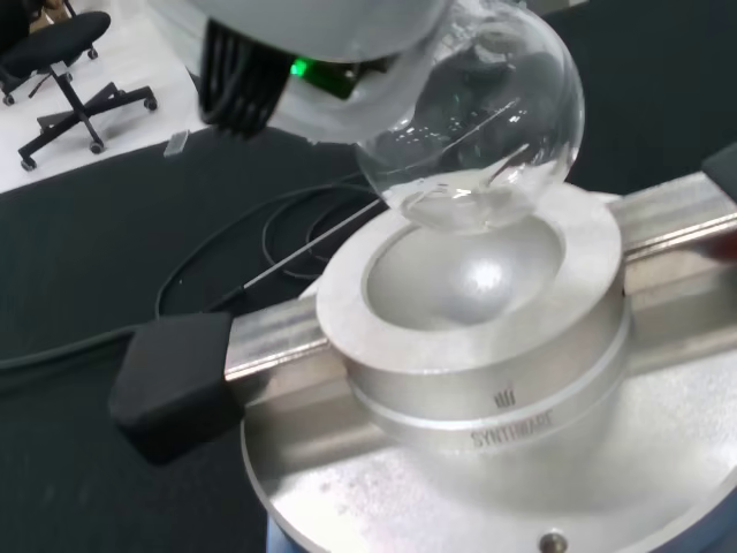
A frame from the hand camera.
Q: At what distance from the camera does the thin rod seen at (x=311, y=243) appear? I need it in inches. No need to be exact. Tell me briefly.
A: The range from the camera to the thin rod seen at (x=311, y=243) is 19 inches.
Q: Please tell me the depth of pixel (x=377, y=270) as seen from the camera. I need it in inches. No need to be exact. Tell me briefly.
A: The depth of pixel (x=377, y=270) is 8 inches.
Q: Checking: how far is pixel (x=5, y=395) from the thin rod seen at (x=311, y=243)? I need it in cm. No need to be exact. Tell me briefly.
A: Pixel (x=5, y=395) and the thin rod seen at (x=311, y=243) are 21 centimeters apart.
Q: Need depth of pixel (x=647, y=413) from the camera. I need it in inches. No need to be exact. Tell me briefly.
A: In this image, the depth of pixel (x=647, y=413) is roughly 6 inches.
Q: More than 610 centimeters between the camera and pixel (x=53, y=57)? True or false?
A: False.
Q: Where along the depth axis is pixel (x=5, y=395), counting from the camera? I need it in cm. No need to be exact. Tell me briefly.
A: The depth of pixel (x=5, y=395) is 44 centimeters.
